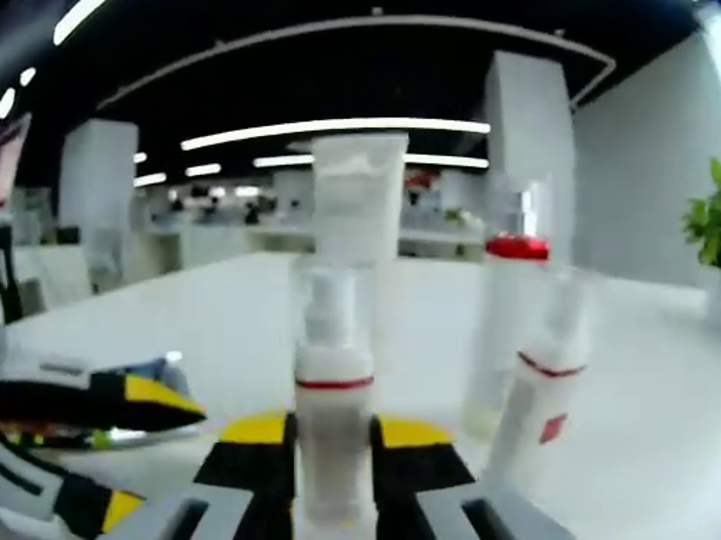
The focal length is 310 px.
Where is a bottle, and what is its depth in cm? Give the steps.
Location: (334, 367)
Endpoints: (295, 395), (370, 395)
Span in pixels = 370 - 295 = 75 px
Actual span: about 2.7 cm
Depth = focal length * actual span / span in pixels = 310 * 2.7 / 75 = 11.2 cm
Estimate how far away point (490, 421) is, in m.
0.171
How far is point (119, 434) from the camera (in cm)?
15.3
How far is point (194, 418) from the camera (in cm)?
15.4
